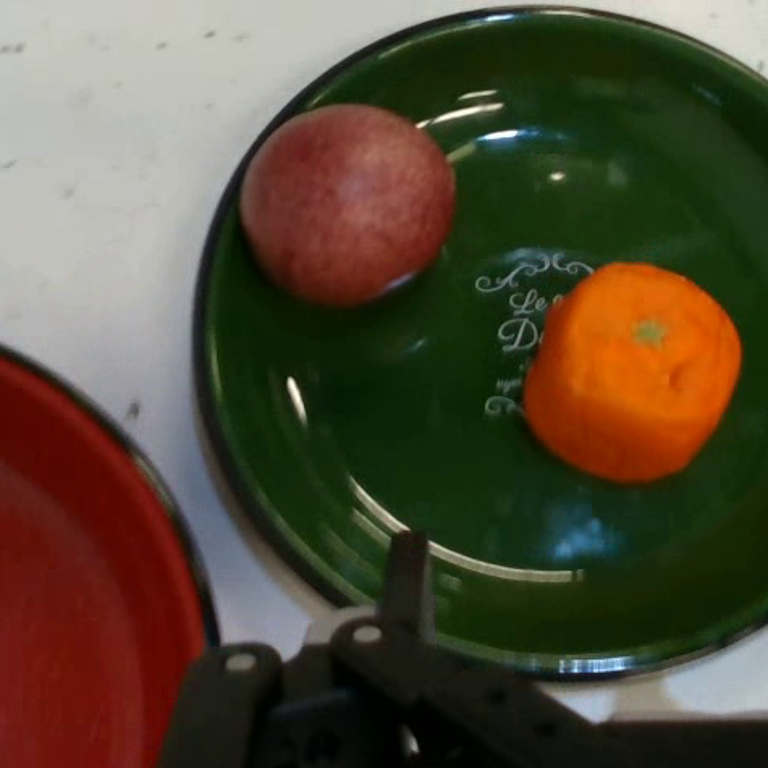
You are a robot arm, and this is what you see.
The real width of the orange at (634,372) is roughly 5.9cm.
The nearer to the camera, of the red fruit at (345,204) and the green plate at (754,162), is the red fruit.
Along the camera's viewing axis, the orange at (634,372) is 28.3cm out.
